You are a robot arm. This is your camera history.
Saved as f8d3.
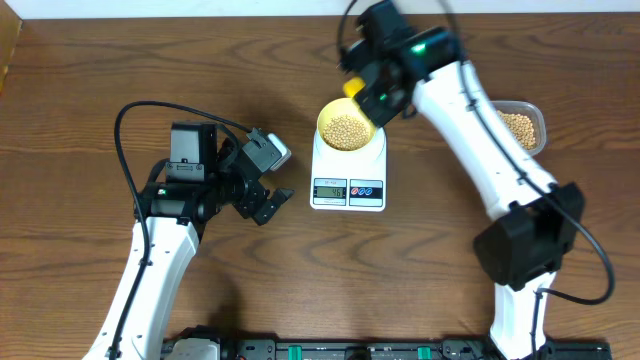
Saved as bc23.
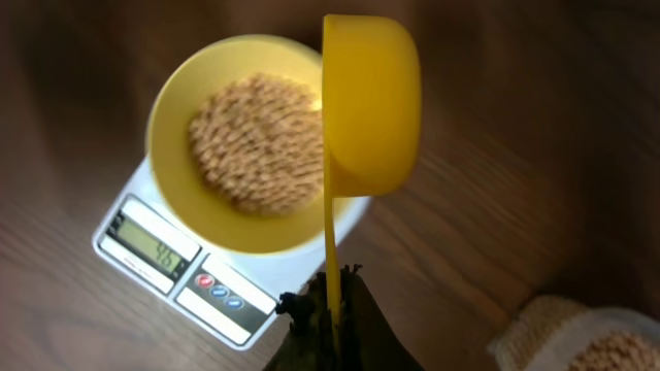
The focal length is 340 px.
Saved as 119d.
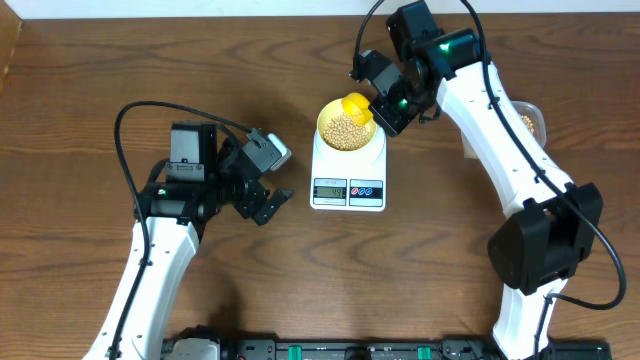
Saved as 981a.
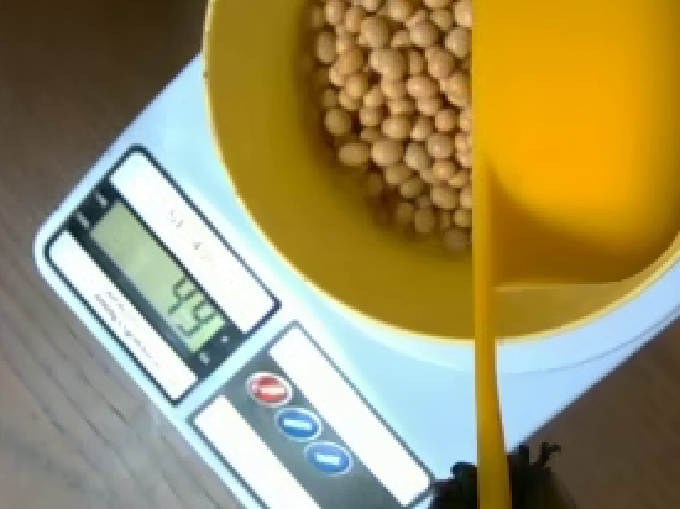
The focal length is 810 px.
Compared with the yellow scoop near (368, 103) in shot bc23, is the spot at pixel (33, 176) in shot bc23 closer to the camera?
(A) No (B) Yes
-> A
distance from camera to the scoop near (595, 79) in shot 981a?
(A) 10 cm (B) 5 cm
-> A
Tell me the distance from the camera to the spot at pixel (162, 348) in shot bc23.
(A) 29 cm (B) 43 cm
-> A
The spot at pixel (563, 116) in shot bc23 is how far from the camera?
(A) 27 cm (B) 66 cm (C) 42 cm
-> A
